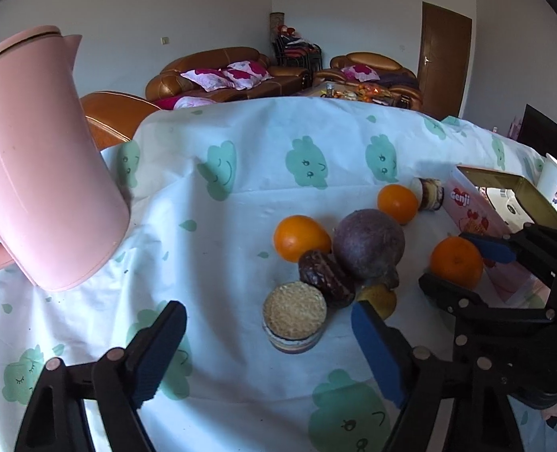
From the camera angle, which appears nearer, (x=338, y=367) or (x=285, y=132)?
(x=338, y=367)

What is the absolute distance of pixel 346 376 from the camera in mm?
116

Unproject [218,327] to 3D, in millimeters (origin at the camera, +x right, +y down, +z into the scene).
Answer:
(-36, 61, 134)

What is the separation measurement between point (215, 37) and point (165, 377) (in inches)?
139.16

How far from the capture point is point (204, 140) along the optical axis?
23.5cm

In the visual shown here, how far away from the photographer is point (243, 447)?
0.259ft

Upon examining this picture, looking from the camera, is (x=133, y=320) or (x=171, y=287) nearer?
(x=133, y=320)

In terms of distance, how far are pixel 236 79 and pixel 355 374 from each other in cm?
265.5

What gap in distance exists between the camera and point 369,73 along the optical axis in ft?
9.161

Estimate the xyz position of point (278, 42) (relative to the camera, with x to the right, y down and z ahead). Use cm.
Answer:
(3.4, -305.9, 321.5)

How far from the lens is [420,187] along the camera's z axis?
20.7cm

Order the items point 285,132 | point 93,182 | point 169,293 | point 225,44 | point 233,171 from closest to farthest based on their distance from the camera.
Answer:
1. point 169,293
2. point 93,182
3. point 233,171
4. point 285,132
5. point 225,44

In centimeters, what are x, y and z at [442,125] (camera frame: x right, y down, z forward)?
(24.7, -15.4, 28.5)

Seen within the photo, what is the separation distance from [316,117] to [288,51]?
13.094ft

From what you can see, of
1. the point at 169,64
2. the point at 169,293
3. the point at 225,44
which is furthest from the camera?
the point at 225,44

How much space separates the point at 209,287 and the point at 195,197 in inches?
3.30

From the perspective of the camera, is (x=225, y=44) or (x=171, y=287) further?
(x=225, y=44)

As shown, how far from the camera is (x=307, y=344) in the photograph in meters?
0.118

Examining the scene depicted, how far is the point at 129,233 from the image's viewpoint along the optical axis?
0.203 metres

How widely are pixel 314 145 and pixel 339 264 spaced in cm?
15.6

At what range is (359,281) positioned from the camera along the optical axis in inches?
6.04

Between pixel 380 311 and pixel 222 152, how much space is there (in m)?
0.202

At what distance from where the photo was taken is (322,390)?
111 millimetres
